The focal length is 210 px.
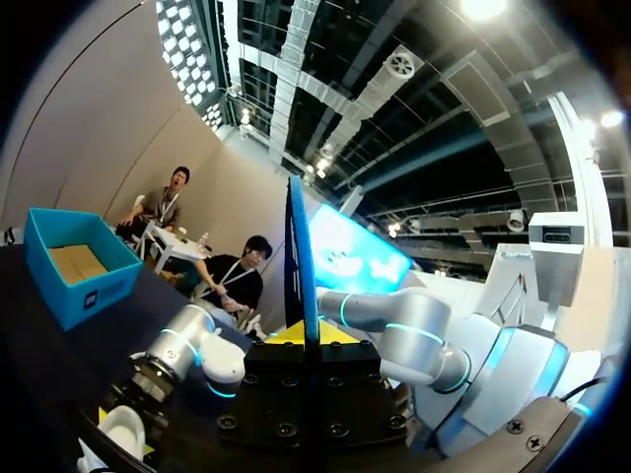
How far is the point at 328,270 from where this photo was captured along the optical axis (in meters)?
1.899

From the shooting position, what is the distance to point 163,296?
68.2cm

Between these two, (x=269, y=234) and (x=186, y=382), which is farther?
(x=269, y=234)

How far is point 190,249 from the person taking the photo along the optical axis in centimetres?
170.1

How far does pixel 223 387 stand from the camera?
1.059 ft

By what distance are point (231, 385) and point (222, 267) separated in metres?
1.512

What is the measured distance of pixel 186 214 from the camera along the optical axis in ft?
6.846

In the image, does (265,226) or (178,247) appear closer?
(178,247)

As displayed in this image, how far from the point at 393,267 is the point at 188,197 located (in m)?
2.367

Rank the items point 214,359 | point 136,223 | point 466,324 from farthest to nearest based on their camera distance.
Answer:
point 136,223 > point 466,324 > point 214,359

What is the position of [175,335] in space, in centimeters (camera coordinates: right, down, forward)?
(-28.1, 19.1, 32.4)

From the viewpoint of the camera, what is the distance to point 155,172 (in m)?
1.755

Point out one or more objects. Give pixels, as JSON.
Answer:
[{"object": "shoe", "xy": [122, 434]}, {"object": "insole", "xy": [301, 255]}, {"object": "shoebox", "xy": [95, 292]}]

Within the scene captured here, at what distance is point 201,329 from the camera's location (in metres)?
0.383

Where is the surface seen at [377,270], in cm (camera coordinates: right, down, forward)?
(58.0, 26.6, 183.1)

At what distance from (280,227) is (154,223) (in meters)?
1.287

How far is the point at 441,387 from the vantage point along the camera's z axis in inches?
13.18

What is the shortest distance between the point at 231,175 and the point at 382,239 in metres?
1.794
